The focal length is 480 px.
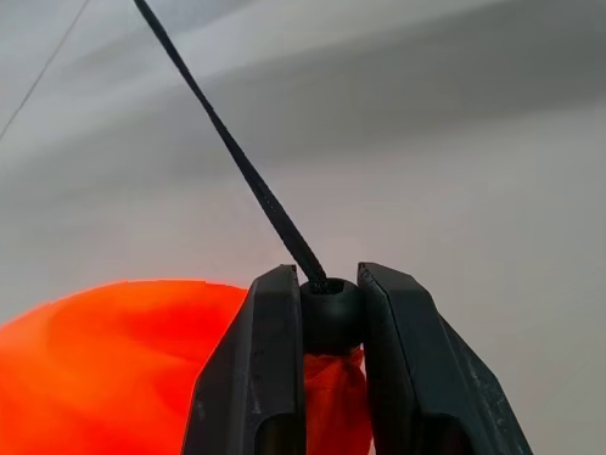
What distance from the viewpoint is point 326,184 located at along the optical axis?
0.604ft

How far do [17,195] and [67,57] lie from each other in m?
0.169

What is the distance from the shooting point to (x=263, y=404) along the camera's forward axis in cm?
6.0

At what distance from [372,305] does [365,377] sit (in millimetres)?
15

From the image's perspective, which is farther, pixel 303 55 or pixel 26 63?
pixel 26 63

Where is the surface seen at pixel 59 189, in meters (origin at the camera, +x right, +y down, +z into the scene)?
(-0.131, -0.021, 0.254)

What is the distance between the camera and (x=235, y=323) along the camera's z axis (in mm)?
77

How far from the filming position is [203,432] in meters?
0.059

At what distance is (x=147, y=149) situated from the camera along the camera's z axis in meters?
0.247

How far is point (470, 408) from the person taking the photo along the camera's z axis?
62mm

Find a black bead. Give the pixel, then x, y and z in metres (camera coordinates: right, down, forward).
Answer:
(331,312), at (0.005, 0.015, 0.088)

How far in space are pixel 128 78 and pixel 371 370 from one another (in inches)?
11.50

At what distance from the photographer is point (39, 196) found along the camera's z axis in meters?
0.257

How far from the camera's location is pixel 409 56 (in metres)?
0.227

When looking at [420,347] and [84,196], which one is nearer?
[420,347]

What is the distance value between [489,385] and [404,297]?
0.062 feet

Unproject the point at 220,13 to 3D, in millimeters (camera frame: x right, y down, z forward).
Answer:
(-56, -145, 330)

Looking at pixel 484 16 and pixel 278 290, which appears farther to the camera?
pixel 484 16
